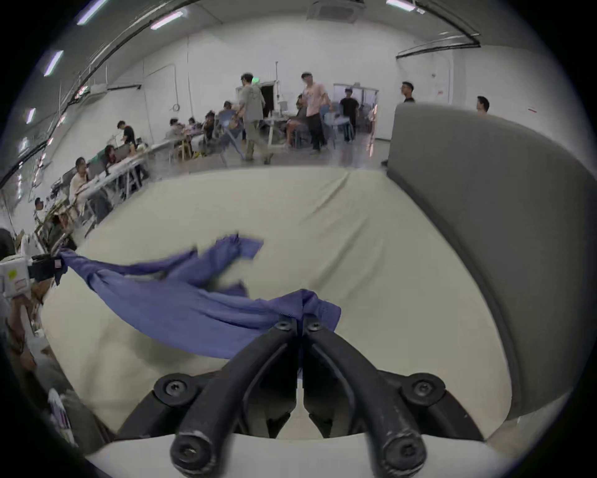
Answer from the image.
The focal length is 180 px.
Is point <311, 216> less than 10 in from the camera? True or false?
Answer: false
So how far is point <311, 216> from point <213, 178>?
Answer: approximately 30.9 in
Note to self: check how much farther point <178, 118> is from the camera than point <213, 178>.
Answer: approximately 157.9 in
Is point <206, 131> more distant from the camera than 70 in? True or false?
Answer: true
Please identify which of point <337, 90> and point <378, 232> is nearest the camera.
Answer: point <378, 232>
